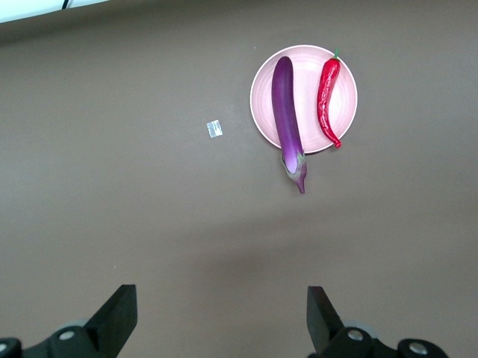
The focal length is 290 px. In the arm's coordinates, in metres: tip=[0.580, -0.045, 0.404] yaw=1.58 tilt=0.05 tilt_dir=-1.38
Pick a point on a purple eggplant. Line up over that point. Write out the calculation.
Purple eggplant: at (293, 156)
Spot straight below the gripper: (246, 193)
Error right in the picture ≈ 0.084 m
Error up in the picture ≈ 0.071 m
Picture right, in the arm's axes = (cos(yaw), sin(yaw)) = (cos(1.58), sin(1.58)) = (-0.009, 1.000)
Picture up, in the arm's axes = (-sin(yaw), cos(yaw)) = (-1.000, -0.009)
Move = error right × picture right + error up × picture up = 0.084 × (-0.009, 1.000) + 0.071 × (-1.000, -0.009) = (-0.072, 0.083) m
Target = tip + move = (0.580, -0.045) + (-0.072, 0.083) = (0.508, 0.038) m
Length of the move = √((-0.072)² + 0.083²) = 0.110 m
Lined up to begin with (within 0.02 m)? 0.110 ≥ 0.02, so no
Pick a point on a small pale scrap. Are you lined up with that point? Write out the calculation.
Small pale scrap: at (214, 128)
Spot straight below the gripper: (246, 193)
Error right in the picture ≈ -0.060 m
Error up in the picture ≈ 0.129 m
Picture right, in the arm's axes = (cos(yaw), sin(yaw)) = (cos(1.58), sin(1.58)) = (-0.009, 1.000)
Picture up, in the arm's axes = (-sin(yaw), cos(yaw)) = (-1.000, -0.009)
Move = error right × picture right + error up × picture up = -0.060 × (-0.009, 1.000) + 0.129 × (-1.000, -0.009) = (-0.128, -0.061) m
Target = tip + move = (0.580, -0.045) + (-0.128, -0.061) = (0.452, -0.106) m
Length of the move = √((-0.128)² + (-0.061)²) = 0.142 m
Lined up (within 0.02 m)? 0.142 ≥ 0.02, so no
